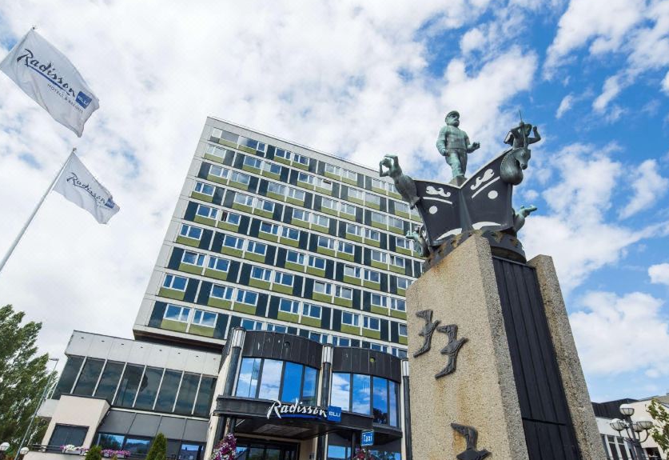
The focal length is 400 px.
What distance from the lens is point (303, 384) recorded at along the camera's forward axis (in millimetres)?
24393

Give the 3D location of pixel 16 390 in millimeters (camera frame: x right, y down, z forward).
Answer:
(-23661, 11897, 29200)

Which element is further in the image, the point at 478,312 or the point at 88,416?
the point at 88,416

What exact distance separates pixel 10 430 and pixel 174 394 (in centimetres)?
1341

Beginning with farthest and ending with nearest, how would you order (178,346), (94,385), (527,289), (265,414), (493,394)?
(178,346) > (94,385) > (265,414) > (527,289) > (493,394)

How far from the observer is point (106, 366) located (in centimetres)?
2802

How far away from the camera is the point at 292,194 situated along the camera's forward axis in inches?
1792

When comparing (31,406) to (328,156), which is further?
(328,156)

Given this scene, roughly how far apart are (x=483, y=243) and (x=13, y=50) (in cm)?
1457

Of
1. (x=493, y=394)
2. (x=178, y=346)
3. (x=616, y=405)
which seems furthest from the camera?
(x=616, y=405)

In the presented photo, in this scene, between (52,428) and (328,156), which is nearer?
(52,428)

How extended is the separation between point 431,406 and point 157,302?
109 ft

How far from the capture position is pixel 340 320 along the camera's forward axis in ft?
132

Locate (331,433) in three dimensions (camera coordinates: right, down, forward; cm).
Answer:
(-20, 1285, 2505)

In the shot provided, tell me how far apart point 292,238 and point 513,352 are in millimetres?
38594

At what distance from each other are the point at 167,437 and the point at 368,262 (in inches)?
1024

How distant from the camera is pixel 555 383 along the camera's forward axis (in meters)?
4.49

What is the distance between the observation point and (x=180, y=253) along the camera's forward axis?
36.5 metres

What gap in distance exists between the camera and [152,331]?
32.5m

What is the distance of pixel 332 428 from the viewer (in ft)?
73.9

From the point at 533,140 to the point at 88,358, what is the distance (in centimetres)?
3185

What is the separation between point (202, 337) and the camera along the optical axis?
110 feet

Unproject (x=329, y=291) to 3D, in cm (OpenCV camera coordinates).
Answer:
(-50, 636, 4123)
